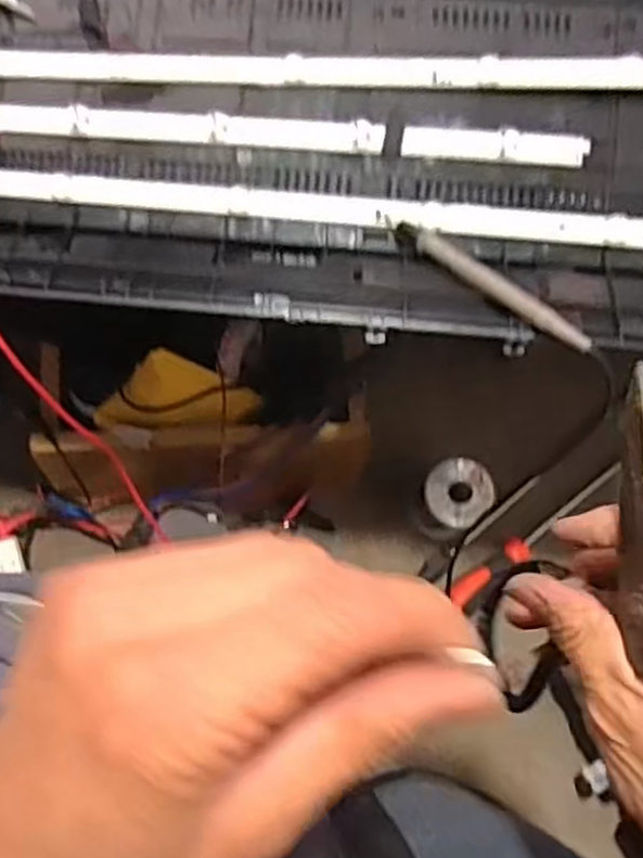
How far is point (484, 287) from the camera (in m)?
0.434
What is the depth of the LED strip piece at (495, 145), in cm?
47.6
